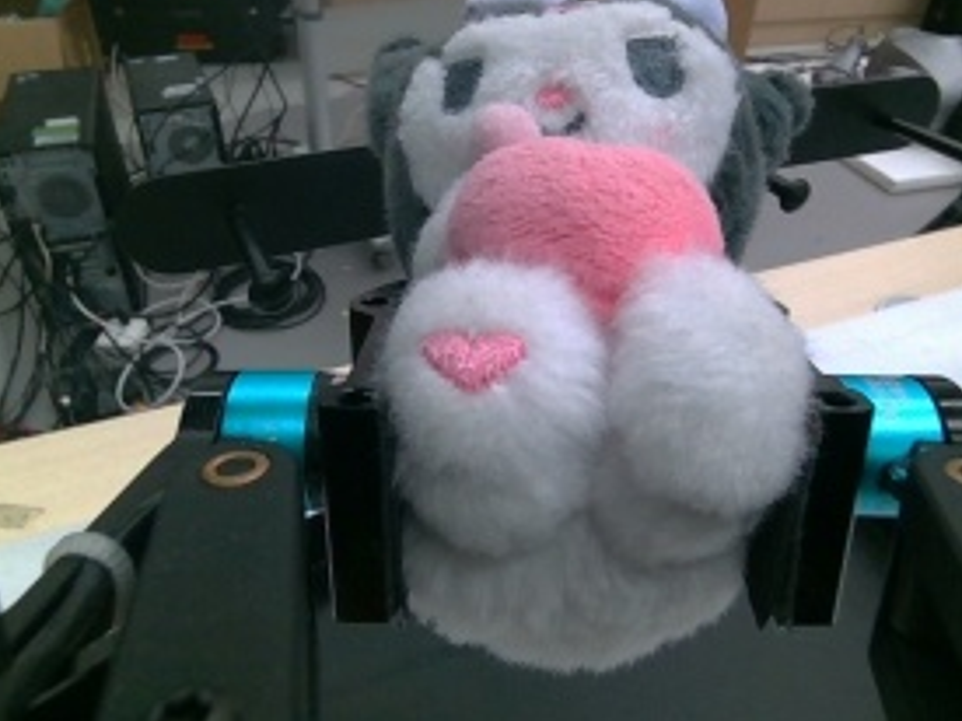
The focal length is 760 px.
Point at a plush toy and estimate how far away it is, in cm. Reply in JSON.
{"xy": [596, 376], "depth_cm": 7.0}
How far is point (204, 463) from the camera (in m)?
0.07
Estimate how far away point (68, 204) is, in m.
1.31
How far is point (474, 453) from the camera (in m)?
0.07
